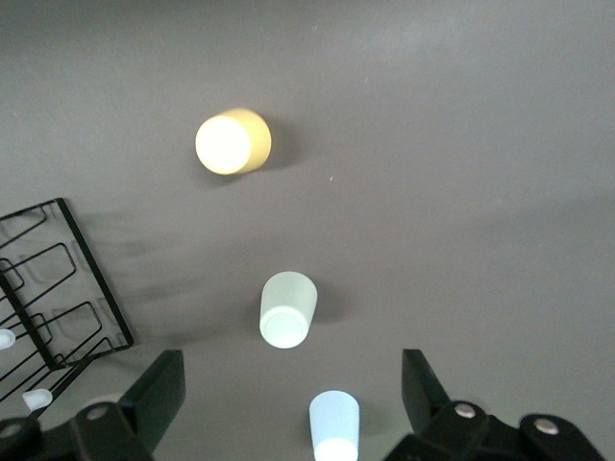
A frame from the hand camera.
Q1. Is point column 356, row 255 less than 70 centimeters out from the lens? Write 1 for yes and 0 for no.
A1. 1

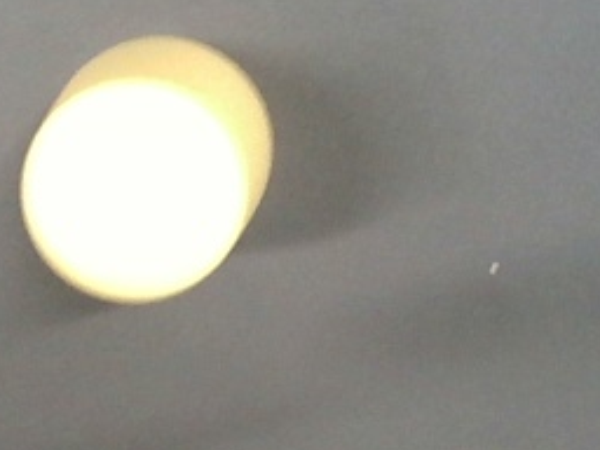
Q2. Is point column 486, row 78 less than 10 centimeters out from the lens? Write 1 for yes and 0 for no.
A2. 0

